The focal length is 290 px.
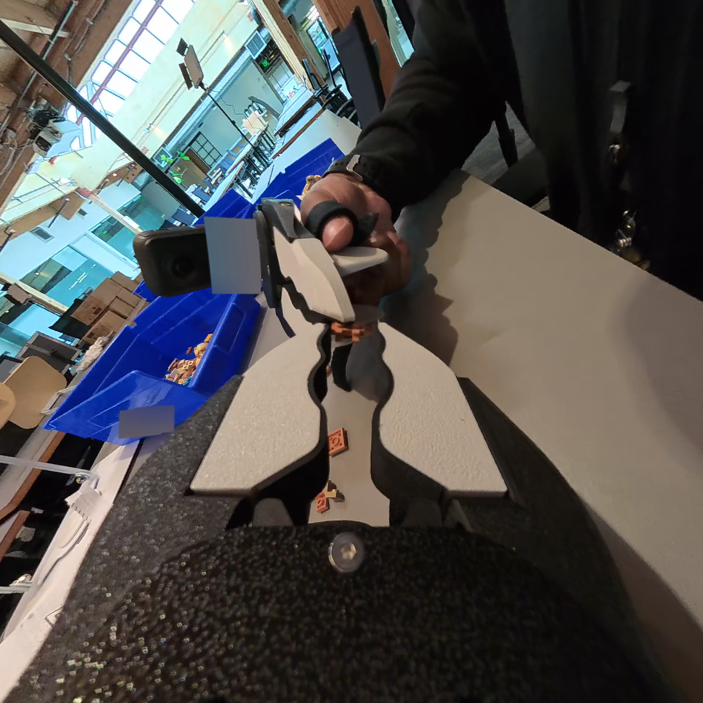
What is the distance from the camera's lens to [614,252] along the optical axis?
18.5cm

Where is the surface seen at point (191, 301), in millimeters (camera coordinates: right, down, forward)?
(-263, -82, 484)

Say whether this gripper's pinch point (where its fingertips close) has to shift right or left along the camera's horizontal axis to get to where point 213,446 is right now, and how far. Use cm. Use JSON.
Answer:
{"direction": "left", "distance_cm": 3.3}

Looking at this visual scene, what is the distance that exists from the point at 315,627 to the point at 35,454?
2044 millimetres

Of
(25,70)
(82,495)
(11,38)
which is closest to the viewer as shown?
(82,495)

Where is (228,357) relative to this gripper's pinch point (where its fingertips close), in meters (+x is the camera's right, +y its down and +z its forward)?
(-0.153, 0.018, 0.226)

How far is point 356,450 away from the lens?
0.20 meters

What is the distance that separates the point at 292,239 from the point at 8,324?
286.71 inches

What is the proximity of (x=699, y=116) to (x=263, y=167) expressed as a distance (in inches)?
235.42

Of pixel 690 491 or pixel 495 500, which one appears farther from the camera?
pixel 690 491

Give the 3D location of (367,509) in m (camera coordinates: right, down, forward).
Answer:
(0.009, 0.094, 0.176)

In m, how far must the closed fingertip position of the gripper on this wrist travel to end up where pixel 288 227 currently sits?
0.07

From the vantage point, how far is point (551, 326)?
170 mm

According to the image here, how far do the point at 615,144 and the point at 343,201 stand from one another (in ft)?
0.49

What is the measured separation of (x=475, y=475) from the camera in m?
0.07

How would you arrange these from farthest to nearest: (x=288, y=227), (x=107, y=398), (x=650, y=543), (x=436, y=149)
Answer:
(x=107, y=398) → (x=436, y=149) → (x=288, y=227) → (x=650, y=543)

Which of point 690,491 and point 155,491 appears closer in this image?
point 155,491

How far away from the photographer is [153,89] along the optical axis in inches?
188.08

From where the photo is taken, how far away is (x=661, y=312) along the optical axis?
5.59 inches

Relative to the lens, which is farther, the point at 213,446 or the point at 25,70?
the point at 25,70

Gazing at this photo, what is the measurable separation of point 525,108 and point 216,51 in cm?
680.2

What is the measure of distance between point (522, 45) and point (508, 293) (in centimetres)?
13.7

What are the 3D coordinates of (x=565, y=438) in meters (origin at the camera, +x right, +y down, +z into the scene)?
(0.099, 0.041, 0.137)

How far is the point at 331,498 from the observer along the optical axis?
0.614ft

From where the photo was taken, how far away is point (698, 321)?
0.13m

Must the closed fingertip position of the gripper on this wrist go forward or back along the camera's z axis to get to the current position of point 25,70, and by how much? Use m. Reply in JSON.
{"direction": "forward", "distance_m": 3.595}

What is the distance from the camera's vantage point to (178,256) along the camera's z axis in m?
0.21
